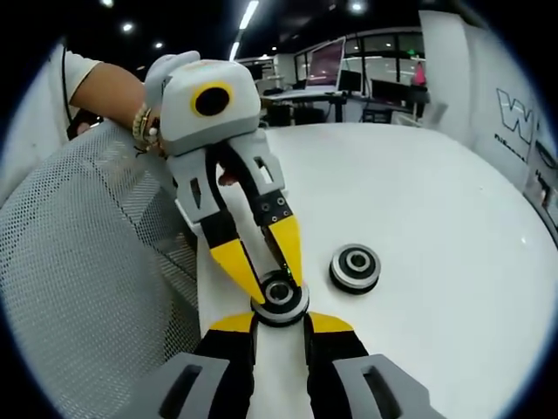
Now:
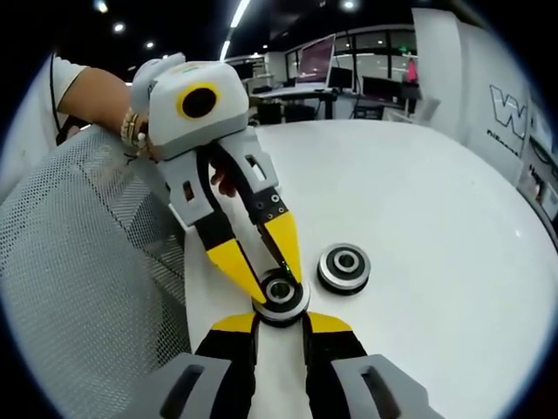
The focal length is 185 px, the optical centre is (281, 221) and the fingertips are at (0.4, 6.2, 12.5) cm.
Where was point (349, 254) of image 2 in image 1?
[360, 254]
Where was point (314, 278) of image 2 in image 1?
[326, 276]
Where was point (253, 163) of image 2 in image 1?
[261, 165]
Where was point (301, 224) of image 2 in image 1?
[305, 228]
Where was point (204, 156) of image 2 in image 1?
[213, 155]
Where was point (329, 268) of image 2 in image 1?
[341, 267]
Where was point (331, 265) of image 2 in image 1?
[343, 264]
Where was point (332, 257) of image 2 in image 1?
[344, 256]
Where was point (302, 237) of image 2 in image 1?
[306, 240]
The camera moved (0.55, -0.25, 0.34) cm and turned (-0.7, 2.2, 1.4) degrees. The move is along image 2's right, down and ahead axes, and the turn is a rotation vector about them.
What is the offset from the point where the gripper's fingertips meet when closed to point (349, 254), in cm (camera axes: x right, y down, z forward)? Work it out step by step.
In image 1: (360, 254)
Lens distortion: small
Corrected for the turn = (360, 254) rotated by (0.7, -2.2, -1.4) degrees = (352, 249)
Disparity in y = 249 − 254 = -5 px, too small to triangulate
Estimated depth ≈ 13.7 cm
Right of the camera ≈ 5.3 cm
Down from the camera ≈ 2.6 cm
From the fingertips = (right, down, depth) − fingertips = (5.3, 2.6, 13.7) − (0.4, 6.2, 12.5) = (4.9, -3.6, 1.2) cm
If I closed now, would that point be between the fingertips? no
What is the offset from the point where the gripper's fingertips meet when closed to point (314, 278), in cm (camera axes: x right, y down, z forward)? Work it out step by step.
In image 1: (326, 276)
Lens distortion: small
Corrected for the turn = (326, 276) rotated by (0.7, -2.2, -1.4) degrees = (320, 272)
Disparity in x = 320 − 314 = 6 px, too small to triangulate
Estimated depth ≈ 14.8 cm
Right of the camera ≈ 2.8 cm
Down from the camera ≈ 4.7 cm
From the fingertips = (right, down, depth) − fingertips = (2.8, 4.7, 14.8) − (0.4, 6.2, 12.5) = (2.4, -1.5, 2.3) cm
If I closed now, would that point be between the fingertips? no
